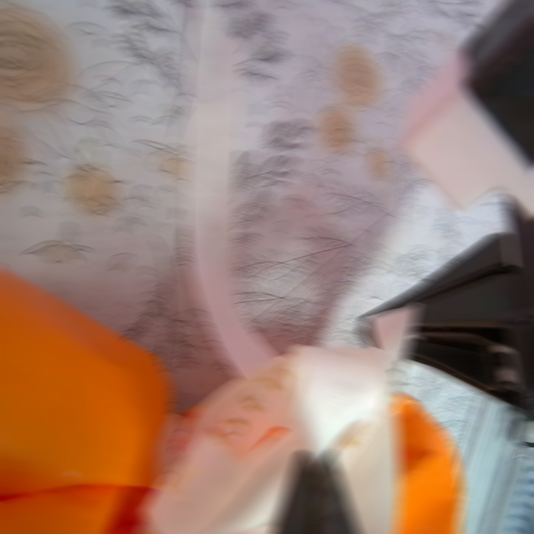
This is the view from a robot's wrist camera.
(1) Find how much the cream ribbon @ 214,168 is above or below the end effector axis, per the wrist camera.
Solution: Up: 5.5 cm
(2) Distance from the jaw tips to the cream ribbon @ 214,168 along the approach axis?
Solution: 12.3 cm
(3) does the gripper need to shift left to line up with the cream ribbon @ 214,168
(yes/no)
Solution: Yes
